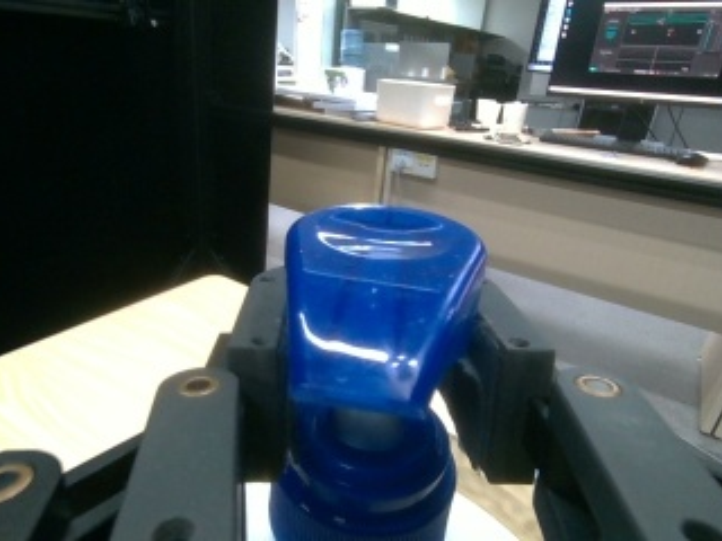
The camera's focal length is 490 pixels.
Find out if pixel (520,226) is farther than 70cm from the camera
Answer yes or no.
Yes.
Say how far pixel (529,213) is from pixel (596,165). Report lengths in cm. Leave out the unit.
56
Need to know how much deeper pixel (529,213) is than pixel (596,165). Report lengths in cm. Leave out the unit.
55
Estimate how far pixel (644,52) lies from pixel (16,294) in the physical scene. Report lengths in cm. Leave out the unit.
202
